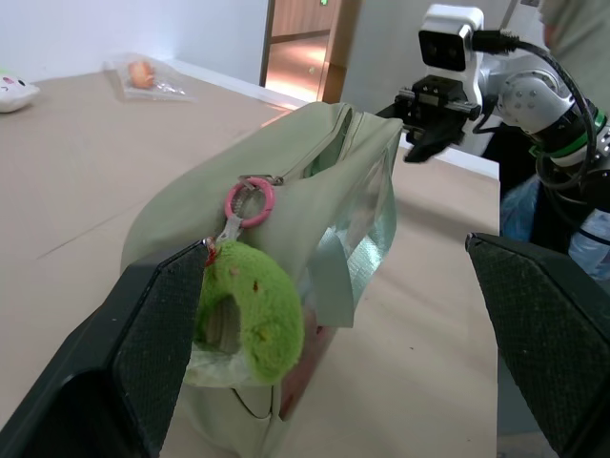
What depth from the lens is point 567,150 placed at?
14.26 inches

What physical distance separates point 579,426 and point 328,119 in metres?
0.203

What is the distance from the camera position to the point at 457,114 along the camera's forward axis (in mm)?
323

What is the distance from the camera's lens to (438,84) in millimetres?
329

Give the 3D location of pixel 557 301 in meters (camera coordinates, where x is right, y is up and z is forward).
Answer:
(0.045, -0.013, 0.067)

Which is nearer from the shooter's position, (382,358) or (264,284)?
(264,284)

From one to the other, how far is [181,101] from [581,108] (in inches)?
24.26

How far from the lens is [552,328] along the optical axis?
0.223 ft

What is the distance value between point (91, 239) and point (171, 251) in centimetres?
30.9

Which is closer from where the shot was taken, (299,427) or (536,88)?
(299,427)

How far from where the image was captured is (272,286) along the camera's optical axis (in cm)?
10.9

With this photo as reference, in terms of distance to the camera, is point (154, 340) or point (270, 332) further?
point (270, 332)

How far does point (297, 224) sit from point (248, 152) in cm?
6.3

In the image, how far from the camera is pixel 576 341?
6.2 cm

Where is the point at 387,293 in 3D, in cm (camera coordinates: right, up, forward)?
(7.2, -6.1, 34.8)

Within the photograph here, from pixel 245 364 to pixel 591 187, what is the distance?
388mm

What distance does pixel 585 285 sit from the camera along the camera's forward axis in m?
0.067

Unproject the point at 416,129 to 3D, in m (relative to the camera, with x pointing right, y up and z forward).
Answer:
(0.099, 0.092, 0.350)

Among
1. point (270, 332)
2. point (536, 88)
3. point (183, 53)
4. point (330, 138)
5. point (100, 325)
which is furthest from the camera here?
point (183, 53)

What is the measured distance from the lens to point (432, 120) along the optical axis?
33.6 cm

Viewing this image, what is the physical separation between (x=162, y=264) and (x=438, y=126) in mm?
308

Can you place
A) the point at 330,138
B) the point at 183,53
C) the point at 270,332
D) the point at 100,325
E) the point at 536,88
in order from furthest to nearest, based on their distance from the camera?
the point at 183,53, the point at 536,88, the point at 330,138, the point at 270,332, the point at 100,325

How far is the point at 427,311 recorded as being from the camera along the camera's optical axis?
0.337 meters
